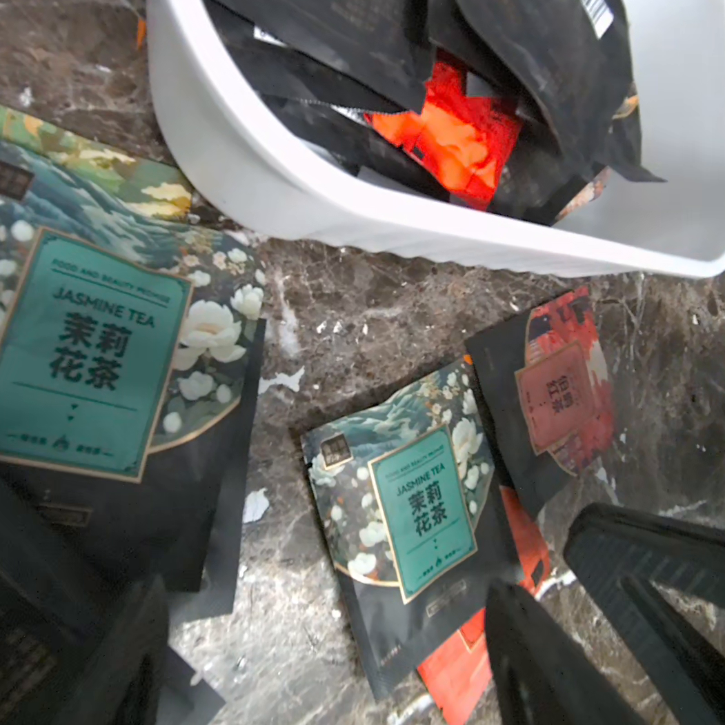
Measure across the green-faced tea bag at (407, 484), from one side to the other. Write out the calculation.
True size ≈ 8.9 cm
Edge pixels: (383, 402), (451, 633)
Size in the image = √((451 − 383)² + (633 − 402)²) = 241 px
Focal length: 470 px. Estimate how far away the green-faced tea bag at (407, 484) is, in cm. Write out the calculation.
Depth = focal length × true size / size in the image = 470 × 8.9 / 241 = 17.4 cm
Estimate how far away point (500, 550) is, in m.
0.194
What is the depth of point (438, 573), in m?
0.176
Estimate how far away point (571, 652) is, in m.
0.072
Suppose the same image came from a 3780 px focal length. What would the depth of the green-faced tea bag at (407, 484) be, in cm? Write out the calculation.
Depth = focal length × true size / size in the image = 3780 × 8.9 / 241 = 139.6 cm
